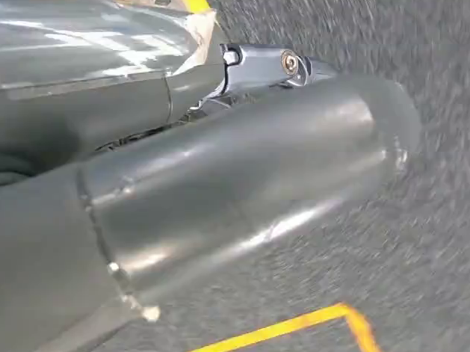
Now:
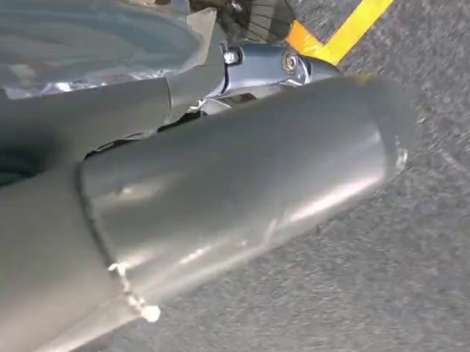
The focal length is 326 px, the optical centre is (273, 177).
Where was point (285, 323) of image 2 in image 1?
out of view
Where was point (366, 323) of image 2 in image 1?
out of view
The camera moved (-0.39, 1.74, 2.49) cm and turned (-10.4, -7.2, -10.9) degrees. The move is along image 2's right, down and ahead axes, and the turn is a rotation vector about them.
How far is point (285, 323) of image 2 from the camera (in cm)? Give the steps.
In image 1: out of view, so can't triangulate
Depth: about 130.4 cm
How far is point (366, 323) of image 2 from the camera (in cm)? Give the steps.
In image 1: out of view, so can't triangulate
Depth: about 117.0 cm
